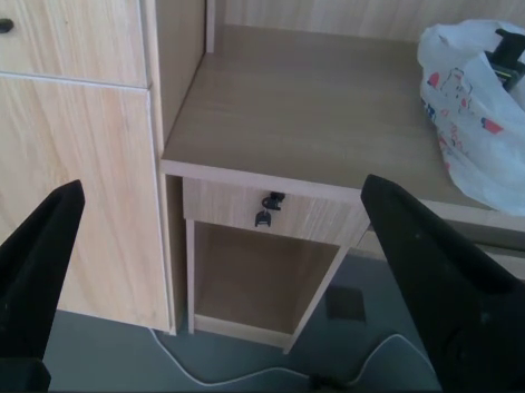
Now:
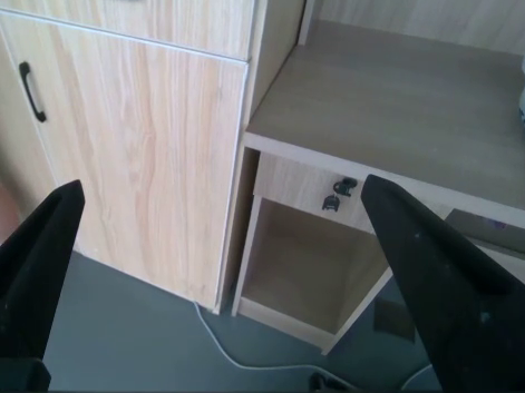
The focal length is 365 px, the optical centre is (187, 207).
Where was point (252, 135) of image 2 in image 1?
[170, 162]
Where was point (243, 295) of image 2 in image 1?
[196, 313]
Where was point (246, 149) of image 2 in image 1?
[168, 177]
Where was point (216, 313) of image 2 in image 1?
[173, 334]
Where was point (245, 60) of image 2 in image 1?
[145, 87]
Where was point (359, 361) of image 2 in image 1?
[318, 352]
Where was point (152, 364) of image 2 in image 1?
out of view
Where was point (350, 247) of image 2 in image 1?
[293, 242]
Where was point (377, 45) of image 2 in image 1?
[284, 45]
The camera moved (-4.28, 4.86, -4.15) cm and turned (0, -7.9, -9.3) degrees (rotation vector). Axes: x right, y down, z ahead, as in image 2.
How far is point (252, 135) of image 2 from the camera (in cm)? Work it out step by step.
In image 1: (170, 162)
Lens distortion: small
Corrected for the turn = (170, 162) rotated by (0, 7.9, 9.3) degrees = (228, 164)
Parallax in y = 164 - 135 = 29 px
Pixels from centre = 164 - 207 = -43 px
Depth = (focal length * move down - pixels from centre * move ahead) / parallax = (365 * 4.86 - (-43) * (-4.15)) / 29 = (1773.9 - 178.45) / 29 = 1595.45 / 29 = 55.0 cm
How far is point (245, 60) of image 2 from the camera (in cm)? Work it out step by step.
In image 1: (145, 87)
Lens distortion: small
Corrected for the turn = (145, 87) rotated by (0, 7.9, 9.3) degrees = (215, 86)
Parallax in x = 215 - 245 = -30 px
Pixels from centre = 215 - 187 = 28 px
Depth = (focal length * move right - pixels from centre * move ahead) / parallax = (365 * (-4.28) - 28 * (-4.15)) / (-30) = (-1562.2 - (-116.2)) / (-30) = -1446 / (-30) = 48.2 cm
